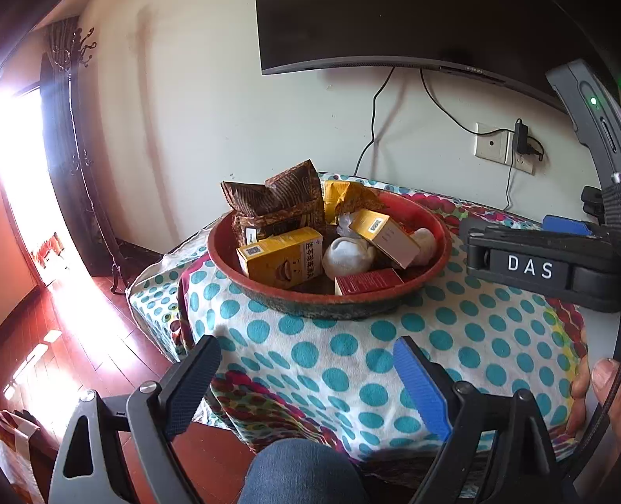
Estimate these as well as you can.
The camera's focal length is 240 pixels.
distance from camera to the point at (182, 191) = 37.6 inches
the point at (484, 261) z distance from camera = 3.8 inches
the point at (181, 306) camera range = 11.8 inches
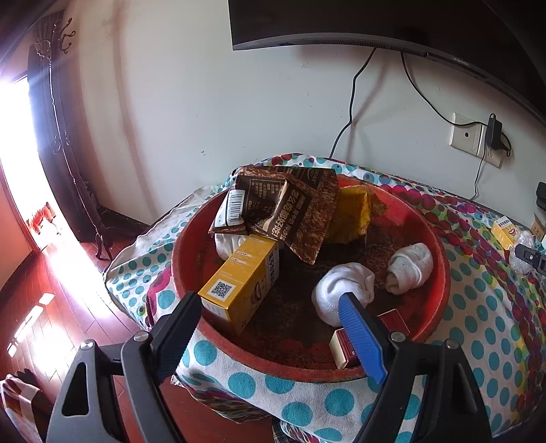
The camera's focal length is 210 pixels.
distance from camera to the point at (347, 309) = 3.9 inches
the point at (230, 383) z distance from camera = 5.5 inches
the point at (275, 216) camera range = 7.3 inches
